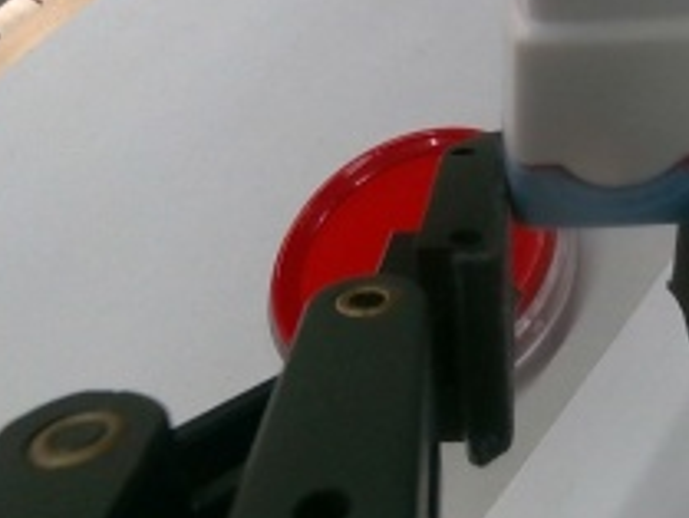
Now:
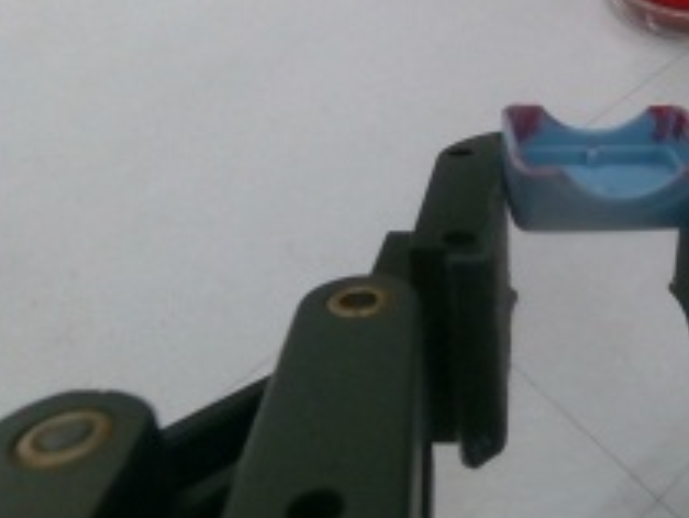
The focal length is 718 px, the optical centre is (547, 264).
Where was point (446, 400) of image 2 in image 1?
on the gripper
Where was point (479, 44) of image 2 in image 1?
hidden
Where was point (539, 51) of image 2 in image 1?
hidden
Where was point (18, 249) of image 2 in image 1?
out of view
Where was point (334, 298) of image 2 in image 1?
on the gripper
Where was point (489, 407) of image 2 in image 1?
on the gripper
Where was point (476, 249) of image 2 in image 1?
on the gripper
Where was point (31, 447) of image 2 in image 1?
on the gripper
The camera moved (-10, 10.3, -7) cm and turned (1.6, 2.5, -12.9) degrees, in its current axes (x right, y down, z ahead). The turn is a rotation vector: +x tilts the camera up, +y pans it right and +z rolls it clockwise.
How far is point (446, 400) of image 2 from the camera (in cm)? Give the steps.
Same point in image 1: it moves with the camera, so can't triangulate
Depth ≈ 8.6 cm
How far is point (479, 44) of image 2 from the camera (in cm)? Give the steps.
Same point in image 1: hidden, so can't triangulate
Depth ≈ 25.1 cm
